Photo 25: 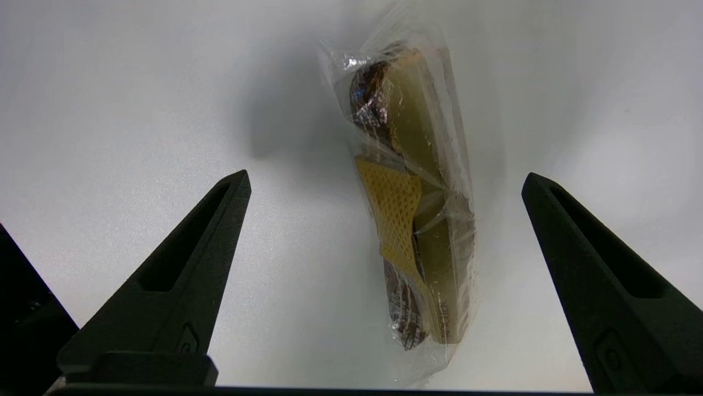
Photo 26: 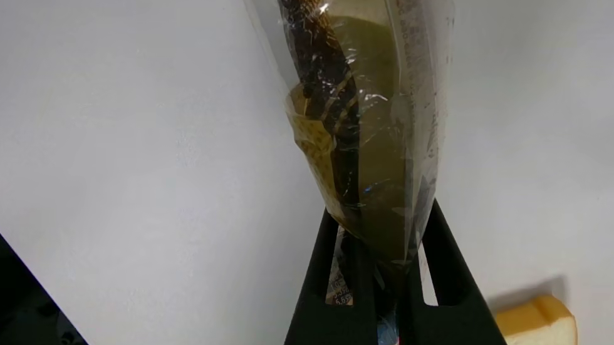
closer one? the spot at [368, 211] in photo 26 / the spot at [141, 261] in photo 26 That would be the spot at [368, 211] in photo 26.
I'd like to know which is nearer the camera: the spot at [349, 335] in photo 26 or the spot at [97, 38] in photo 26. The closer one is the spot at [349, 335] in photo 26.
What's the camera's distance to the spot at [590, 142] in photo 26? It's about 181 mm away.
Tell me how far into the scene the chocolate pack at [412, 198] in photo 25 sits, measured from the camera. I'd say 108 mm.
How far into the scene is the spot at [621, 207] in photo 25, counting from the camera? Its depth is about 154 mm.
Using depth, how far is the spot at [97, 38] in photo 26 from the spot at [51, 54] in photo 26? roughly 20 mm
